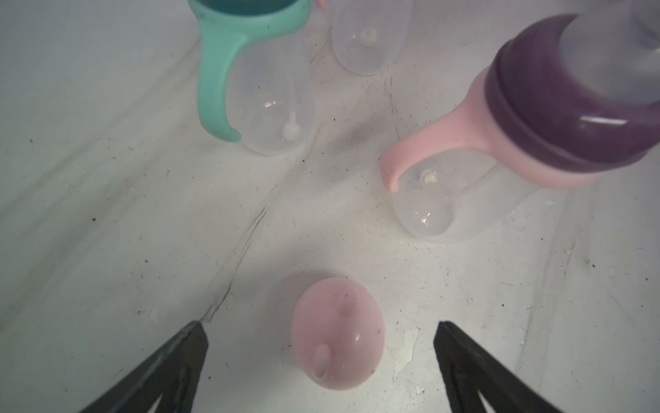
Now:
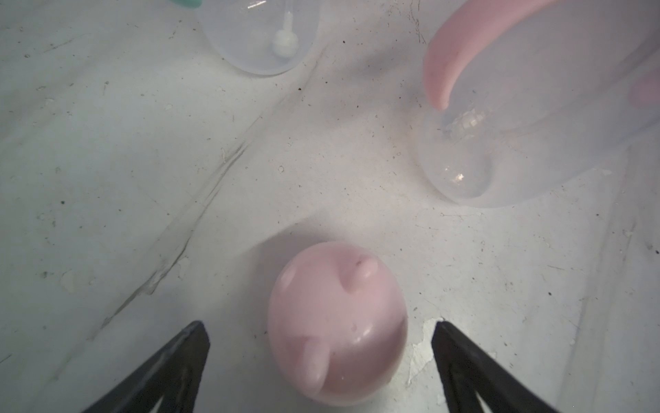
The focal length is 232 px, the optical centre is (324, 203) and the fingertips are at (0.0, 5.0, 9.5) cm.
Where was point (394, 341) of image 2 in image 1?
[374, 345]
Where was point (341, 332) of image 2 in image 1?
[338, 341]
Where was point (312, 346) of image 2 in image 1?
[320, 350]
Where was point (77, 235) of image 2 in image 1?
[158, 283]
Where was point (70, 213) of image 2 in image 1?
[152, 268]
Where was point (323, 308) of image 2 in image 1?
[326, 325]
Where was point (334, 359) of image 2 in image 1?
[334, 357]
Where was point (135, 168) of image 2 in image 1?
[192, 232]
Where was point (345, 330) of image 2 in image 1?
[341, 339]
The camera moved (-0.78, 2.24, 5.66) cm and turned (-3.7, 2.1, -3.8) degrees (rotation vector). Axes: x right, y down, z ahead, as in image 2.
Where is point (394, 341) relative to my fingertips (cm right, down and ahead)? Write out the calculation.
Same point in image 1: (374, 345)
Lens distortion: small
Corrected for the turn = (374, 345) rotated by (3.7, -2.1, 3.8) degrees = (355, 327)
Disparity in x = 355 − 394 = -39 px
Pixels from centre = 355 − 324 = 31 px
Depth = (focal length × move right − pixels from centre × move ahead) / disparity = (232 × (-0.78) − 31 × 5.66) / (-39) = (-180.96 − 175.46) / (-39) = -356.42 / (-39) = 9.1 cm
Right of the camera ≈ 2.8 cm
Down from the camera ≈ 5.1 cm
From the fingertips = (right, down, depth) − fingertips = (2.8, 5.1, 9.1) − (0.0, 5.0, 9.5) = (2.8, 0.1, -0.4) cm
If I closed now, would that point be between the fingertips? maybe
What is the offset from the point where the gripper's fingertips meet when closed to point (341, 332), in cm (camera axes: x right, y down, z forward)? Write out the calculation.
Same point in image 1: (338, 341)
Lens distortion: small
Corrected for the turn = (338, 341) rotated by (3.7, -2.1, 3.8) degrees = (321, 322)
Disparity in x = 321 − 341 = -20 px
Pixels from centre = 321 − 324 = -3 px
Depth = (focal length × move right − pixels from centre × move ahead) / disparity = (232 × (-0.78) − (-3) × 5.66) / (-20) = (-180.96 − (-16.98)) / (-20) = -163.98 / (-20) = 8.2 cm
Right of the camera ≈ 0.6 cm
Down from the camera ≈ 4.3 cm
From the fingertips = (right, down, depth) − fingertips = (0.6, 4.3, 8.2) − (0.0, 5.0, 9.5) = (0.6, -0.7, -1.3) cm
If I closed now, would that point be between the fingertips? maybe
